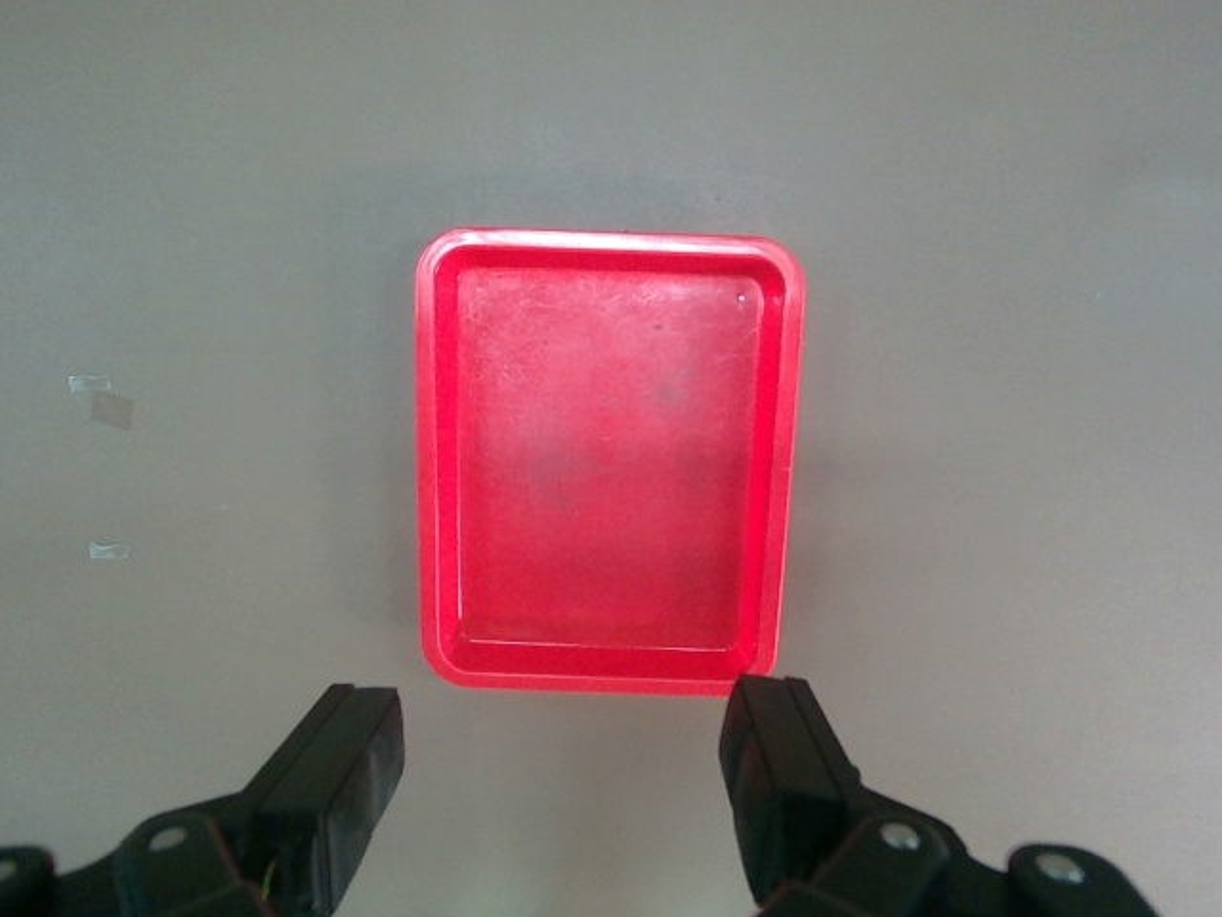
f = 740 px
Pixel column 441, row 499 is 0.8 in above the table.
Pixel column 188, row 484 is 0.0 in above the table.
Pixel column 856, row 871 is 17.8 in above the table.
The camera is 21.4 in above the table.
